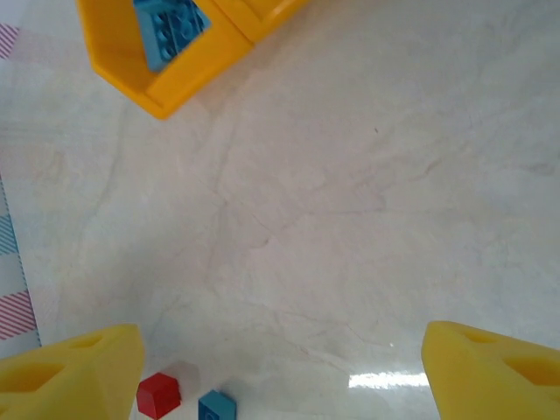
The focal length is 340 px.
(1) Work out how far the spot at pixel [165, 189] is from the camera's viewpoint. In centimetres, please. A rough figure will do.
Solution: 36 cm from the camera.
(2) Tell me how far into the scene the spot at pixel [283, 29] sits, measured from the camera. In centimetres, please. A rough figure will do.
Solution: Close to 25 cm.
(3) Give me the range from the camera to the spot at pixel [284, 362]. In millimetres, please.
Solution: It's roughly 287 mm from the lens.
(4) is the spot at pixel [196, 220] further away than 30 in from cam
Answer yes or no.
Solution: No.
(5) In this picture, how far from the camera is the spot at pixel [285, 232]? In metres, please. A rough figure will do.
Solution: Its depth is about 0.27 m.
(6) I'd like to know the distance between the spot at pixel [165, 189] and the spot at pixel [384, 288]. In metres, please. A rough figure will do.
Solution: Approximately 0.24 m.
